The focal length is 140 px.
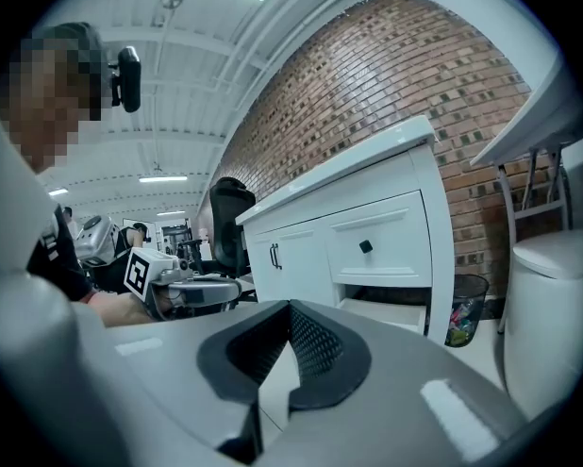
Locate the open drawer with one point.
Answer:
(387, 313)

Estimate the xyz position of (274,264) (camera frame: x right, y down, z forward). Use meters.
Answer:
(-0.087, 0.157, 0.701)

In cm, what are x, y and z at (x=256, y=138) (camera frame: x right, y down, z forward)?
(-42.9, -117.0, 151.8)

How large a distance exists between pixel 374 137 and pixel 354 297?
53.3 cm

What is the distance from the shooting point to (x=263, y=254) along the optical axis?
79.3cm

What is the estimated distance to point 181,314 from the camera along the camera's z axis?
0.606 feet

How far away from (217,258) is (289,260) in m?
0.647

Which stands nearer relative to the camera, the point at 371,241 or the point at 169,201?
the point at 371,241

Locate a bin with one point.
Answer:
(467, 317)

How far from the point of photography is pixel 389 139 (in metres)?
0.235

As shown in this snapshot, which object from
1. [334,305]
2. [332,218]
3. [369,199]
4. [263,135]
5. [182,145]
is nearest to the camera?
[369,199]

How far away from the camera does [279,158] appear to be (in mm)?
1251

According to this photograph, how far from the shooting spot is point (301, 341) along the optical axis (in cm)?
7.9

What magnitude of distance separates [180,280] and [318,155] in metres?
1.050

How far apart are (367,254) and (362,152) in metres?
0.255

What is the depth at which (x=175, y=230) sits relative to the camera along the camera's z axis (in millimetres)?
3746

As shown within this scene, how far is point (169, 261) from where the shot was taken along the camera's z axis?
8.02 inches

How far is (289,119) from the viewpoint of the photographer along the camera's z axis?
1069mm

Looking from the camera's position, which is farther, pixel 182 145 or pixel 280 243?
pixel 182 145
